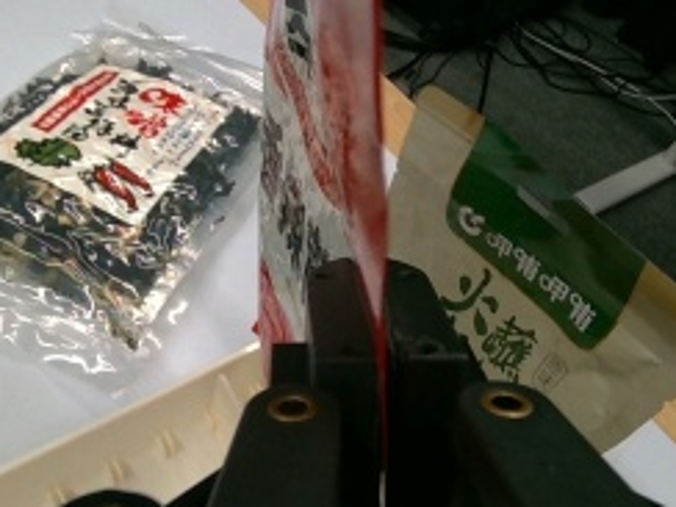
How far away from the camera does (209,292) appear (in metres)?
0.345

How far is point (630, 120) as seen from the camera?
1748 mm

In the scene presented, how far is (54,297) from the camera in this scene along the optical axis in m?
0.305

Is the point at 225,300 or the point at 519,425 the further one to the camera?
the point at 225,300

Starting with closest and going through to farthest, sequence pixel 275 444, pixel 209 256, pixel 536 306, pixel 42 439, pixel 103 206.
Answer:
1. pixel 275 444
2. pixel 536 306
3. pixel 42 439
4. pixel 103 206
5. pixel 209 256

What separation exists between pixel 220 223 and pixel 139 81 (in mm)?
128

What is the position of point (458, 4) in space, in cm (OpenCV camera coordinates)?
(32.2, -67.1, 164.8)

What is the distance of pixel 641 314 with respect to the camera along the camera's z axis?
18.1 cm

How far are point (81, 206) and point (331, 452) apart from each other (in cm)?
30.5

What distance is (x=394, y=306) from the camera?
9.0 cm

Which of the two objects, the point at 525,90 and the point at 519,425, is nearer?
the point at 519,425

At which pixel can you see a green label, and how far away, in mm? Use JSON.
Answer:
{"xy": [538, 297], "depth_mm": 214}

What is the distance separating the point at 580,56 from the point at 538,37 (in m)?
0.138

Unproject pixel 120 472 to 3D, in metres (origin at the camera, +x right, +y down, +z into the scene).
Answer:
(-0.098, 0.099, 0.264)

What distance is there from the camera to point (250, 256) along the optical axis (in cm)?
36.6

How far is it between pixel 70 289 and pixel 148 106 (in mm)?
143

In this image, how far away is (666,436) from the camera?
1.162ft

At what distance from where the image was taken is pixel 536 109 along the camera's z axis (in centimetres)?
168.8
